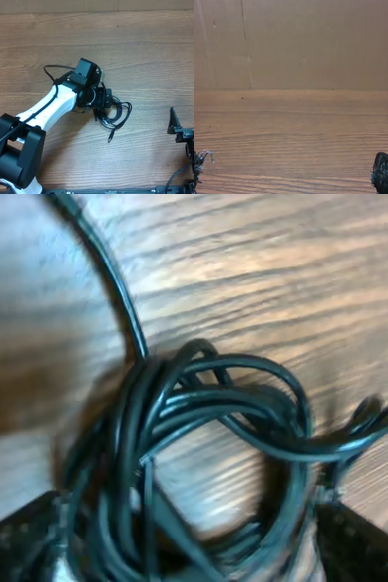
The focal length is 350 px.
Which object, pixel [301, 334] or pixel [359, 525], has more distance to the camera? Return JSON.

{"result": "pixel [301, 334]"}

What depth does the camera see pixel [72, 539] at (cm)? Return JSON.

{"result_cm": 12.6}

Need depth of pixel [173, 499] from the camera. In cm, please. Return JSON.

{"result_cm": 14.8}

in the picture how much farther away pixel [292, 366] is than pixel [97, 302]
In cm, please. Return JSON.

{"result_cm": 4.1}

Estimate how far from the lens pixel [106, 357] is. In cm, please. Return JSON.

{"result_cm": 12.6}

